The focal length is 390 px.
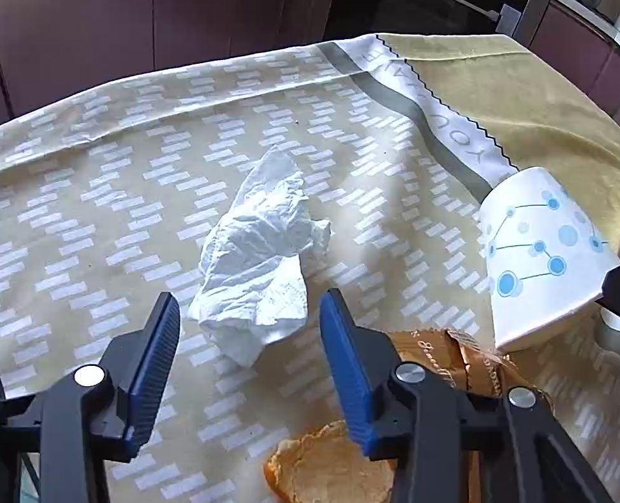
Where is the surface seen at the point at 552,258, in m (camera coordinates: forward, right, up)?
(0.147, 0.107, -0.006)

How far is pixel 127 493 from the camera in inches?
4.07

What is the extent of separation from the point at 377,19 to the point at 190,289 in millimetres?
1557

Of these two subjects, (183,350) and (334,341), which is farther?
(183,350)

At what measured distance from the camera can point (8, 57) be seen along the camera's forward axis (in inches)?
13.57

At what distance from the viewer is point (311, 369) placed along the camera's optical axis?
14.5 centimetres

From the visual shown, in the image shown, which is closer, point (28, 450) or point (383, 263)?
point (28, 450)

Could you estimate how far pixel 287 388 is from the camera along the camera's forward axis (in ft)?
0.46

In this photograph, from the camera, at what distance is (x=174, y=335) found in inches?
4.27

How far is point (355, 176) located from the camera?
0.705ft

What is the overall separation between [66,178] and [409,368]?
175 mm

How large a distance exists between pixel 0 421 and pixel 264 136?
19.6cm

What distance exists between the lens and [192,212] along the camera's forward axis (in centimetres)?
17.5

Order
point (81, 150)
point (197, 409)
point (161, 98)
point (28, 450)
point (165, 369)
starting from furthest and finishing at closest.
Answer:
point (161, 98), point (81, 150), point (197, 409), point (165, 369), point (28, 450)

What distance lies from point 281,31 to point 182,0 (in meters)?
0.67

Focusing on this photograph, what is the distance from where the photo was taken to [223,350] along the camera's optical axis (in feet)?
0.43

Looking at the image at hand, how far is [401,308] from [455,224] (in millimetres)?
72

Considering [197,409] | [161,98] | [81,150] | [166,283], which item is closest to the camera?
[197,409]

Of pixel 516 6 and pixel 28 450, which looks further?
pixel 516 6

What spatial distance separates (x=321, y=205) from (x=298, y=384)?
93 mm

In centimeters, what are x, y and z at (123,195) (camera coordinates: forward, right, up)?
(16.9, -8.9, 2.6)

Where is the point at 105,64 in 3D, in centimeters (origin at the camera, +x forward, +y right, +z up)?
(54.2, -34.5, 31.7)

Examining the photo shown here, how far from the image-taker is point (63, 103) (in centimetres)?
18.0
